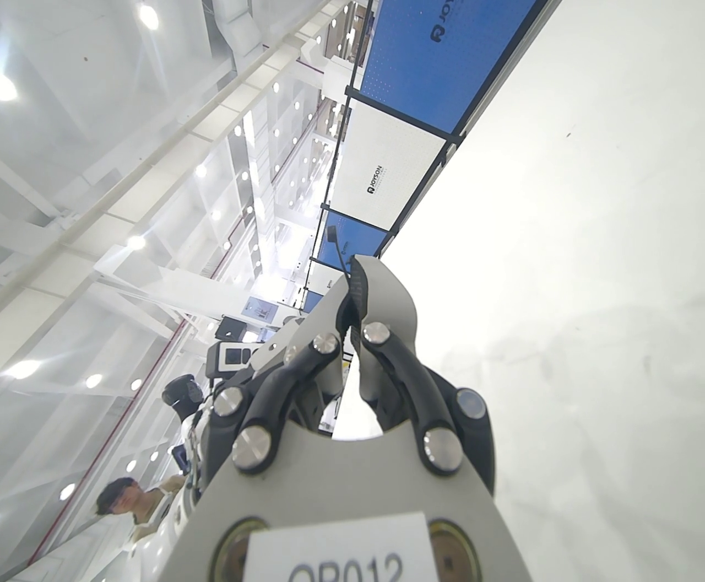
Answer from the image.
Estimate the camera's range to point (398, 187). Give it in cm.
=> 275.4 cm
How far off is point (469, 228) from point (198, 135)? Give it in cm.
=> 850.7 cm
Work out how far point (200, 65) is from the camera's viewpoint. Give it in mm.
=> 6713 mm
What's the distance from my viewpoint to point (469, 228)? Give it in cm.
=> 29.5 cm
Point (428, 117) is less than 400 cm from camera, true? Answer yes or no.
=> yes
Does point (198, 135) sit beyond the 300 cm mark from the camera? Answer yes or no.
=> yes
